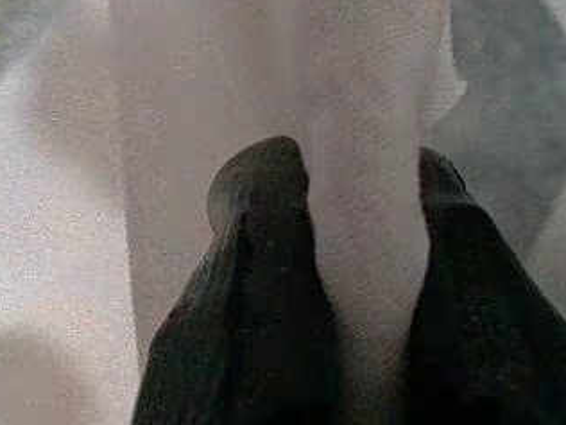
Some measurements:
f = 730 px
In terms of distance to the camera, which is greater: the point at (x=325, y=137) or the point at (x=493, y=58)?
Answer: point at (x=493, y=58)
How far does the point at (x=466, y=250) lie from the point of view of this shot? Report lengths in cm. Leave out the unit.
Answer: 6.4
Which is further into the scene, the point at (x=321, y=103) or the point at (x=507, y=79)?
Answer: point at (x=507, y=79)
